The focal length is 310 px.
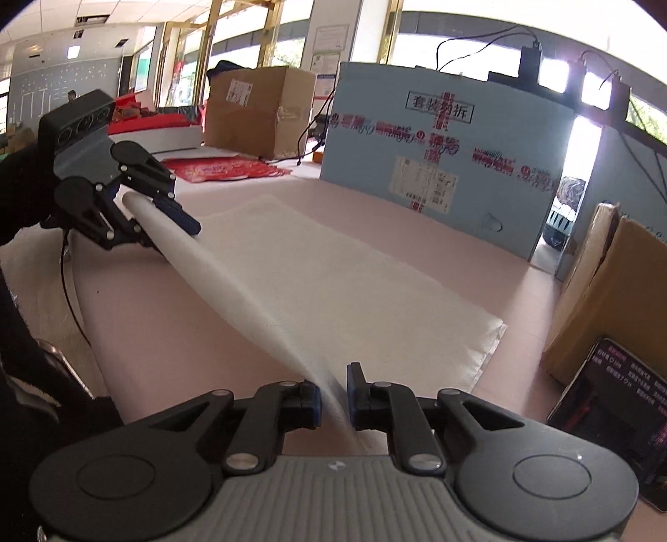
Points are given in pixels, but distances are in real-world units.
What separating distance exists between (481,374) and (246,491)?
20.7 centimetres

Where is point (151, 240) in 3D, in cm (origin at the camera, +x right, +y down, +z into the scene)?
(-16.9, -5.1, 24.7)

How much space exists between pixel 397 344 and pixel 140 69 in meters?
6.624

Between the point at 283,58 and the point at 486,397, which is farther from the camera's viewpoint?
the point at 283,58

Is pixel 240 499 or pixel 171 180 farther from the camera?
pixel 171 180

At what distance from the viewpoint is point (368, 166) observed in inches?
23.03

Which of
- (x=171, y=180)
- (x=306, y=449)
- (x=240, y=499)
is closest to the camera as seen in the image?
(x=240, y=499)

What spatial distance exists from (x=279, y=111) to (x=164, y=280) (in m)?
0.692

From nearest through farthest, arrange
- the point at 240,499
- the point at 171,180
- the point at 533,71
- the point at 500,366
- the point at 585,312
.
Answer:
1. the point at 240,499
2. the point at 585,312
3. the point at 500,366
4. the point at 171,180
5. the point at 533,71

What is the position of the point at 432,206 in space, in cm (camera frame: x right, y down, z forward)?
(17.7, -16.3, 53.1)

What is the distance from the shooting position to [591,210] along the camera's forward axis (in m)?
0.347

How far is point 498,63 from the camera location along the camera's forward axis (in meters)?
2.375

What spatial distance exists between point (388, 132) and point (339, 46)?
6.139ft

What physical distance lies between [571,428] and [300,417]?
0.614 feet

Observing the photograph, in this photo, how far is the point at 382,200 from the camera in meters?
0.573

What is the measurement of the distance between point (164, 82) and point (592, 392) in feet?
16.563

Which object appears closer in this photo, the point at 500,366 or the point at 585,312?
the point at 585,312

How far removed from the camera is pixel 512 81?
1.205 ft

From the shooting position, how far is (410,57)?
2342 millimetres

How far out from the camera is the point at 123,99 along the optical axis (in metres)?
0.698

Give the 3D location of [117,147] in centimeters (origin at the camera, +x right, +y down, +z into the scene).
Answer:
(-23.8, -16.3, 25.0)

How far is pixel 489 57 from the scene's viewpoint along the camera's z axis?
7.854 ft

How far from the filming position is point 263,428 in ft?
0.228
